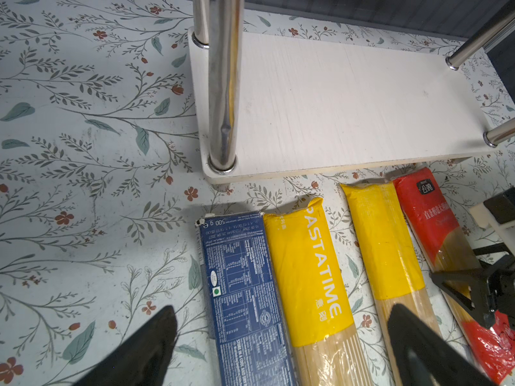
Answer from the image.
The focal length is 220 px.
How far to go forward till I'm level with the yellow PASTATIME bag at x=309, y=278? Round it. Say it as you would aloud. Thirteen centimetres
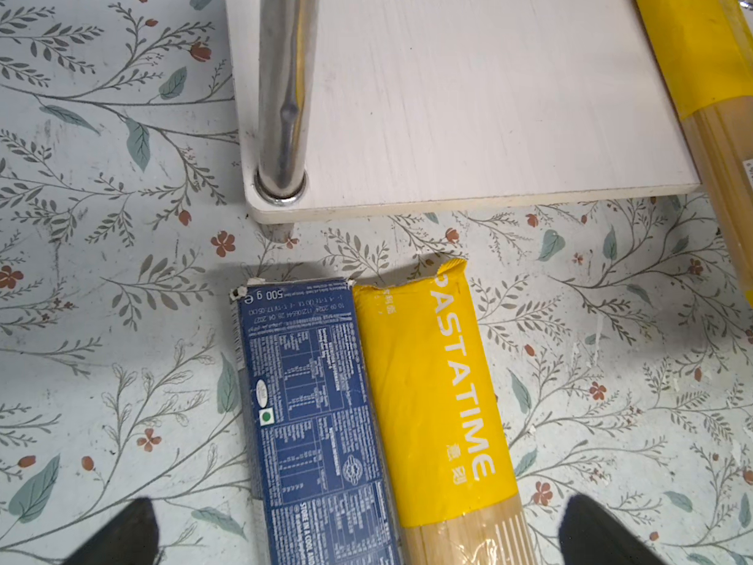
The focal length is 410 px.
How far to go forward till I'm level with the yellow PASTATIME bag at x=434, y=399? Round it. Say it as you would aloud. Fourteen centimetres
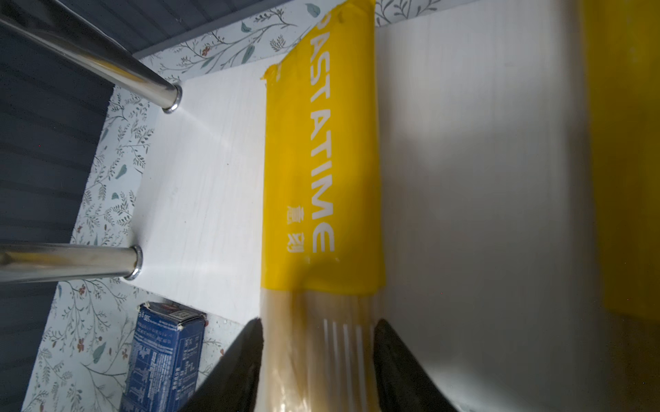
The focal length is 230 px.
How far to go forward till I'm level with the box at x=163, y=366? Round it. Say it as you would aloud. Seven centimetres
